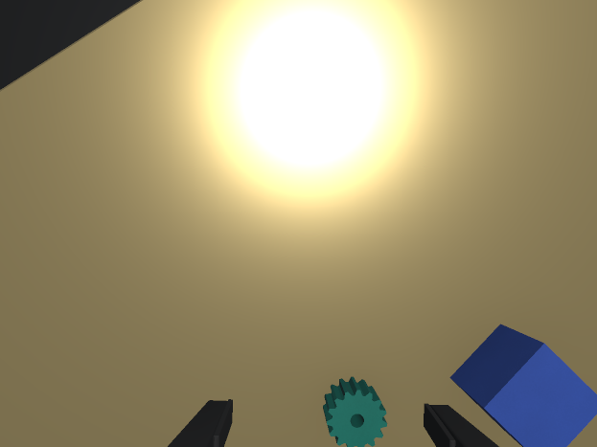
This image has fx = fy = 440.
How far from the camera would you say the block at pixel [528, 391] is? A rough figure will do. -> 21 centimetres
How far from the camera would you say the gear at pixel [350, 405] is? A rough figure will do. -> 23 centimetres
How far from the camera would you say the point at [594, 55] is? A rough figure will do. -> 26 centimetres
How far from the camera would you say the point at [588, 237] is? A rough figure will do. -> 26 centimetres
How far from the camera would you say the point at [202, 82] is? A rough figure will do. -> 25 centimetres
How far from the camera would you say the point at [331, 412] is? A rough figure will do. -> 23 centimetres
